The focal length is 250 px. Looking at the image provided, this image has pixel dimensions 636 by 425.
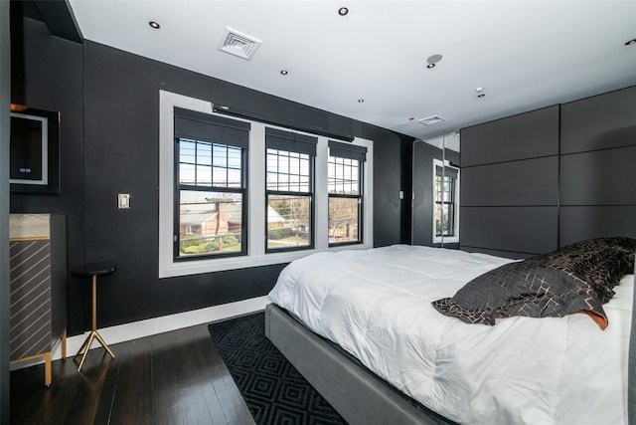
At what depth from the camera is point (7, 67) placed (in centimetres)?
106

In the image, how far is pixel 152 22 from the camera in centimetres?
204

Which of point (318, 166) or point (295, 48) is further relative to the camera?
point (318, 166)

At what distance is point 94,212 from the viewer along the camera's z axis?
2.26m

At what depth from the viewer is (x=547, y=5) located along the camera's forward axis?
1.81 metres

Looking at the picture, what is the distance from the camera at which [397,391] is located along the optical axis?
46.1 inches

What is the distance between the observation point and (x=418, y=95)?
3256 millimetres

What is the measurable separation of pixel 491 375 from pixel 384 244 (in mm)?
3729

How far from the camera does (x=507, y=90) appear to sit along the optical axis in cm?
306

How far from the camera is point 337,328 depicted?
1.48 metres

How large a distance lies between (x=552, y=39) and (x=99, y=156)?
4198 millimetres

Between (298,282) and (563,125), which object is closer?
(298,282)

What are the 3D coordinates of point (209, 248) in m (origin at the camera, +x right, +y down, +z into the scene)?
(-1.30, 0.43, 2.95)

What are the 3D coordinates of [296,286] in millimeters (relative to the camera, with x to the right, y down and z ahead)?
(-172, 592, 1984)

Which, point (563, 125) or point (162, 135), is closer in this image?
point (162, 135)

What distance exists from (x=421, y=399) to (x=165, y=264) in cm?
253

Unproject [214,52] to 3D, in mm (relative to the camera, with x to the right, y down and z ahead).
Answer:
(-1018, -1568, 2416)

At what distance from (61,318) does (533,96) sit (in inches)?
218

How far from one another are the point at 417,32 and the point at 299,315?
2.53 m

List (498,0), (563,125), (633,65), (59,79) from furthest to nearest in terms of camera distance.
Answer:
(563,125)
(633,65)
(59,79)
(498,0)

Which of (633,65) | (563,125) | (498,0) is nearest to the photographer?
(498,0)

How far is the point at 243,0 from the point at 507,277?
7.95 ft

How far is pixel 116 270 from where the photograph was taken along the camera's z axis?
231 centimetres
